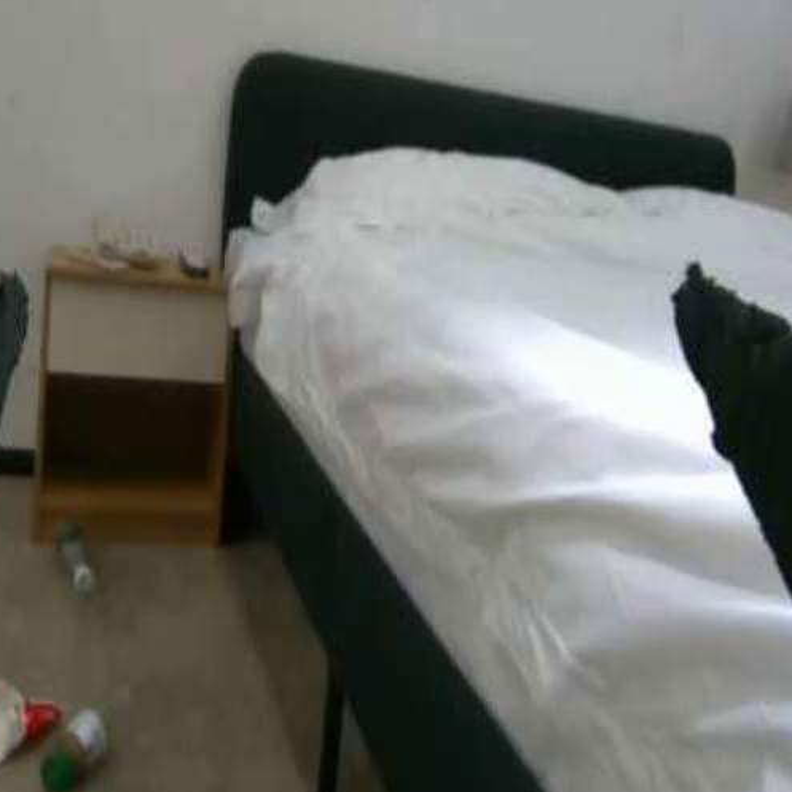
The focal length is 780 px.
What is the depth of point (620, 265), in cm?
151.4
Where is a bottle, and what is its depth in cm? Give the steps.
Pixel: (72, 542)
Endpoints: (65, 523), (85, 597)
Size in pixels = √((85 − 65)² + (597 − 523)²) = 77 px
Actual size ≈ 15.5 cm
Distance from the camera = focal length × actual size ÷ size in pixels = 780 × 15.5 ÷ 77 = 157.0 cm
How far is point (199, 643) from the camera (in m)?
1.397
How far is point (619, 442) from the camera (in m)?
0.543
